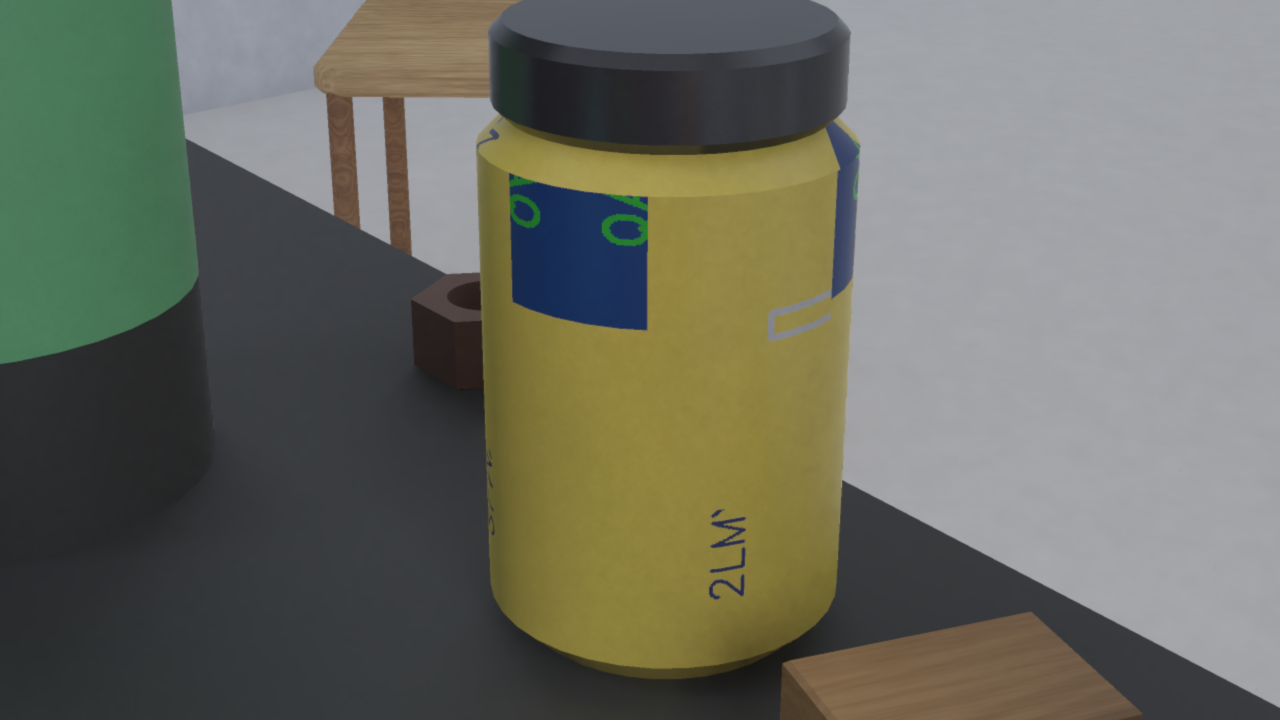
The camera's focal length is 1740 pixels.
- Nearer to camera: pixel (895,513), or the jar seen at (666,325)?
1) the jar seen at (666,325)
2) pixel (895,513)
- 1
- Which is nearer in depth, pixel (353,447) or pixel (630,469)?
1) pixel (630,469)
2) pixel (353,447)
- 1
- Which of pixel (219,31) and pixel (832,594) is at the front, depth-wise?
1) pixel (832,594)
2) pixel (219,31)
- 1
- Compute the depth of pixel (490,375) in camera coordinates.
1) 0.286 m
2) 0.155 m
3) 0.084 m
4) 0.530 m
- 1
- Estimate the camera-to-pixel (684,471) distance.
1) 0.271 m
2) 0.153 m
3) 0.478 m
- 1
